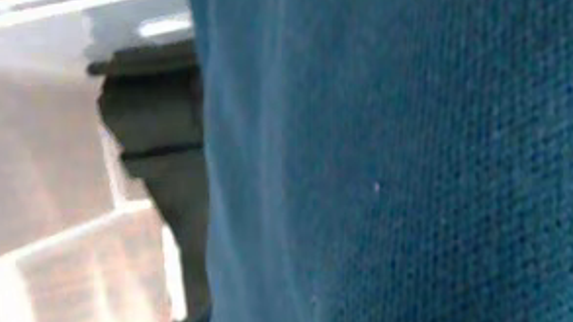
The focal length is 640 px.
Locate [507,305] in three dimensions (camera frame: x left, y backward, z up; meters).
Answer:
(-0.023, -0.064, -0.015)

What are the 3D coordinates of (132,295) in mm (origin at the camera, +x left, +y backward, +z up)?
(83, -371, -75)

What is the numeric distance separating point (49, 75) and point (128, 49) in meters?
0.049

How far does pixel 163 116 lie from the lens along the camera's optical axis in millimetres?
286

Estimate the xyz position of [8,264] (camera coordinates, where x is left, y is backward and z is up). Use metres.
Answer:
(0.118, -0.301, -0.046)

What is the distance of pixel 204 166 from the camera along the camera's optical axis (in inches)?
11.52

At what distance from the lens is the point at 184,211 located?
1.017 feet

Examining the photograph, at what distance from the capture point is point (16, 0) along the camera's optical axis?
0.230 meters

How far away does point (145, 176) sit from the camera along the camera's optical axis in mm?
303

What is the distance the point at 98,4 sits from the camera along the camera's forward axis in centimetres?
23.1

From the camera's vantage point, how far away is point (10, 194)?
1.003 feet

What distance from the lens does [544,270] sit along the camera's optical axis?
0.063 meters

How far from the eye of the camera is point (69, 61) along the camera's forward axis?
29.7cm
